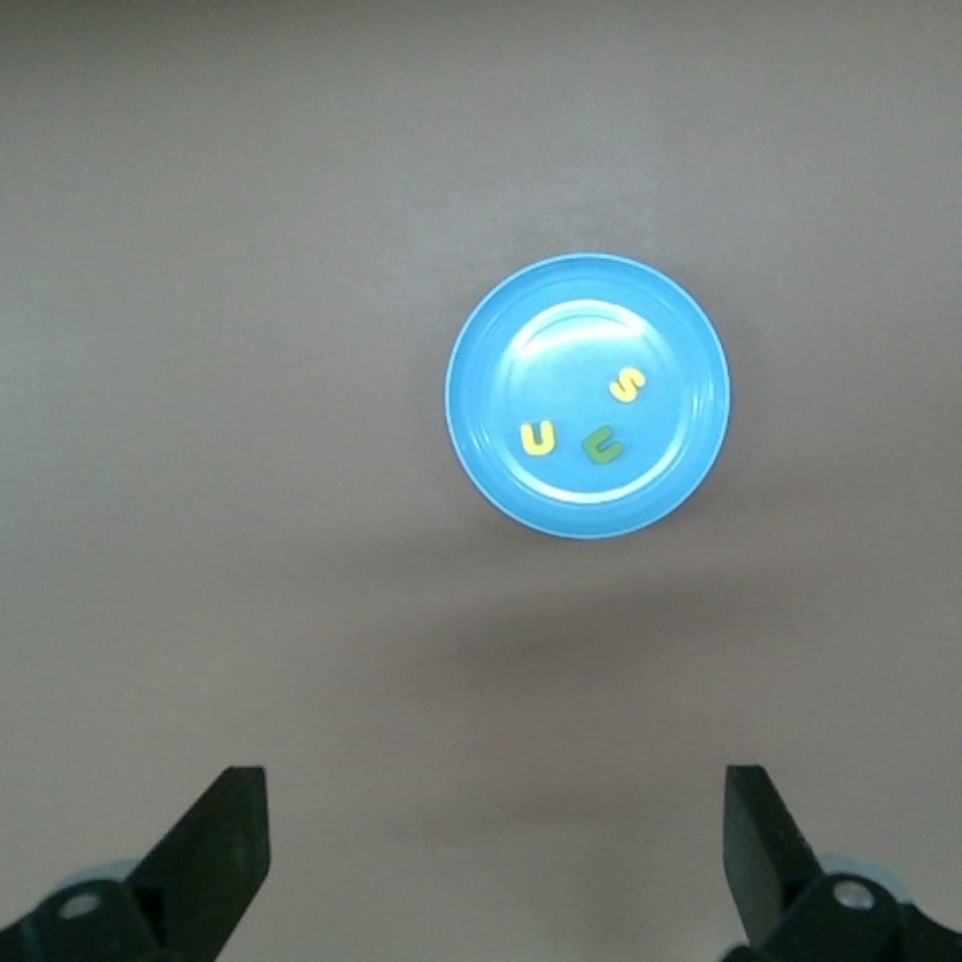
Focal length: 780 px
The straight-line distance between the gripper tips and the blue plate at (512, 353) is 42.0cm.
